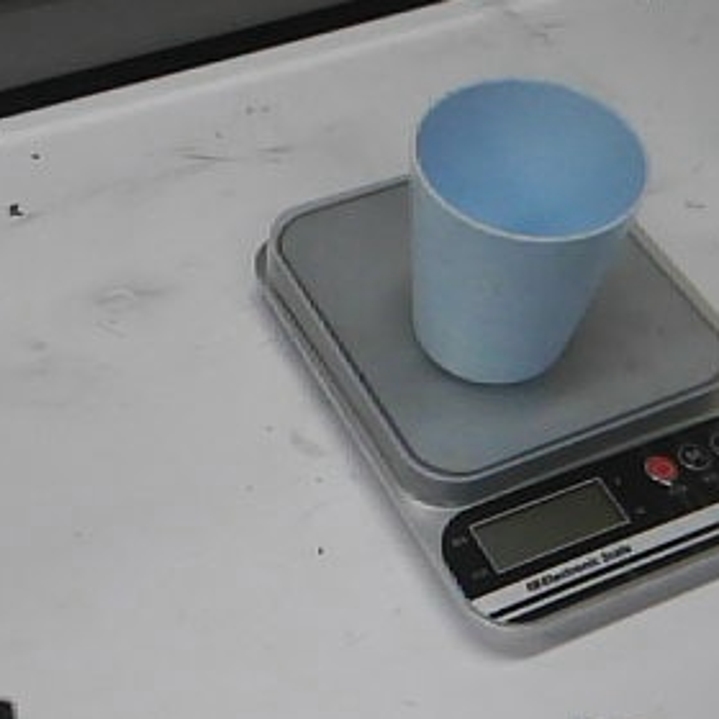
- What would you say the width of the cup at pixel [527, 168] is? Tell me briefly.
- Maybe 68 millimeters.
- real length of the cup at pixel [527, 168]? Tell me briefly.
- Around 99 millimeters, longest side.
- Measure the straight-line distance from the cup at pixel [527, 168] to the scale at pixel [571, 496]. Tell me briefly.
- I get 116 millimeters.
